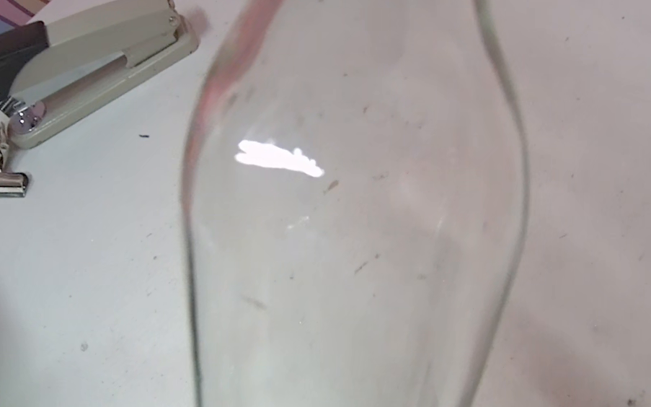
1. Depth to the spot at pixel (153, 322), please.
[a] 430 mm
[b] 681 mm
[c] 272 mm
[c]
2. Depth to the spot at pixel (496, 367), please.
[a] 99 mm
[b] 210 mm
[b]
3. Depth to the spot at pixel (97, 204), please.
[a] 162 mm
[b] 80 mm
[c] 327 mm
[c]
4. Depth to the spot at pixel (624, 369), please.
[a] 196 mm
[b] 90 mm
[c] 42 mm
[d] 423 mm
[a]
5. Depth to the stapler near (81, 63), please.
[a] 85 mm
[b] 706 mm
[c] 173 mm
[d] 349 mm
[d]
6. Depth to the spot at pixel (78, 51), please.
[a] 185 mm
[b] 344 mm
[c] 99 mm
[b]
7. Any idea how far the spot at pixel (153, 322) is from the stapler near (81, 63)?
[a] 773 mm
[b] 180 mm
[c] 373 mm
[b]
